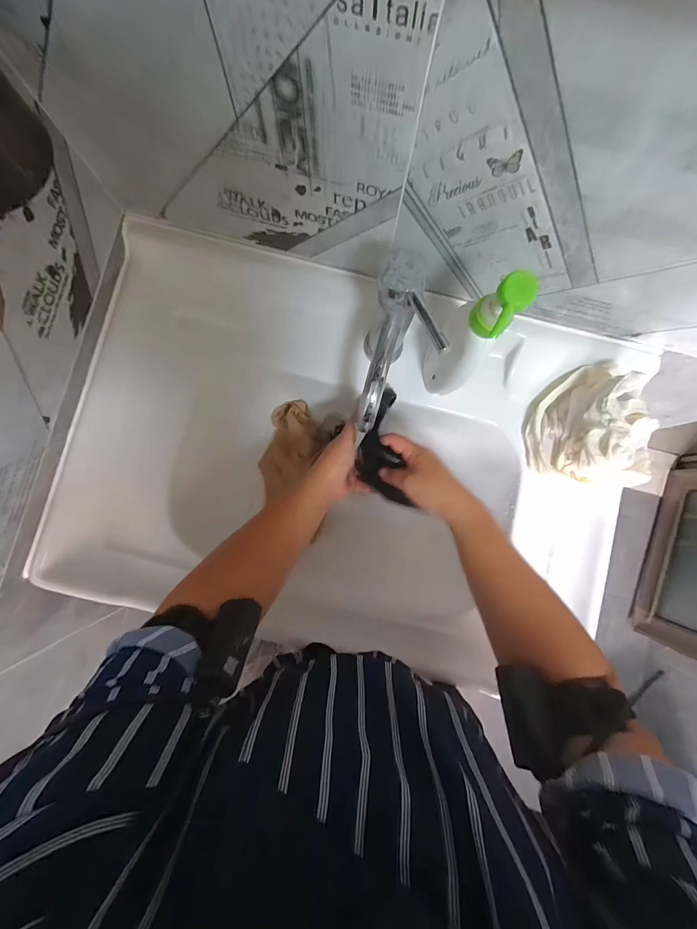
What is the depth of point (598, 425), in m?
0.40
